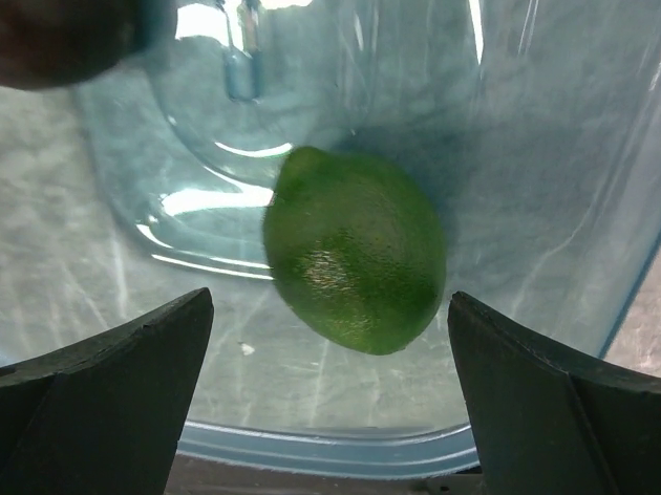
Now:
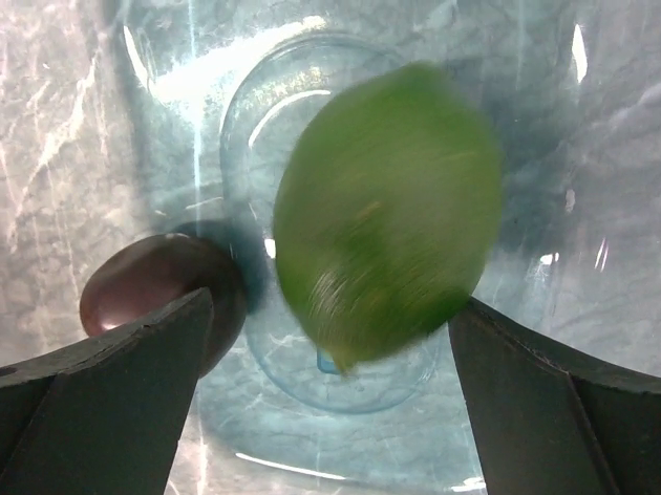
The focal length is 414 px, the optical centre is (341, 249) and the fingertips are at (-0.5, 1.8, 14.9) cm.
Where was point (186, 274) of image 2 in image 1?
out of view
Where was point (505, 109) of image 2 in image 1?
out of view
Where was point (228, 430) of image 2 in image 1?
[139, 216]
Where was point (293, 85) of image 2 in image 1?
out of view
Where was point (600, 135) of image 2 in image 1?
out of view
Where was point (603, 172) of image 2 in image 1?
out of view
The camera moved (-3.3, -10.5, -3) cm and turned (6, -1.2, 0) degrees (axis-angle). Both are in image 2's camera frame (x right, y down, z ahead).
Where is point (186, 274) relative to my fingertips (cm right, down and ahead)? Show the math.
Match in image 1: out of view, so can't triangulate
Estimated depth ~ 16.1 cm
Right of the camera = (x - centre x) * depth / focal length = (186 - 341) * 16.1 / 414 = -6.0 cm
Down from the camera = (y - centre y) * depth / focal length = (274 - 249) * 16.1 / 414 = 1.0 cm
Offset = (right, down, depth) - fingertips = (-6.0, 1.0, 16.1) - (-0.5, 1.8, 14.9) = (-5.5, -0.8, 1.2) cm
Would closing now pinch that exact spot? no
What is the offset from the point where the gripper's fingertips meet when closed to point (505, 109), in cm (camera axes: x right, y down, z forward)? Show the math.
Match in image 1: out of view, so can't triangulate
Estimated depth ~ 15.0 cm
Right of the camera = (x - centre x) * depth / focal length = (505 - 341) * 15.0 / 414 = 5.9 cm
Down from the camera = (y - centre y) * depth / focal length = (109 - 249) * 15.0 / 414 = -5.1 cm
Offset = (right, down, depth) - fingertips = (5.9, -5.1, 15.0) - (-0.5, 1.8, 14.9) = (6.4, -6.9, 0.1) cm
Would closing now pinch that exact spot? no
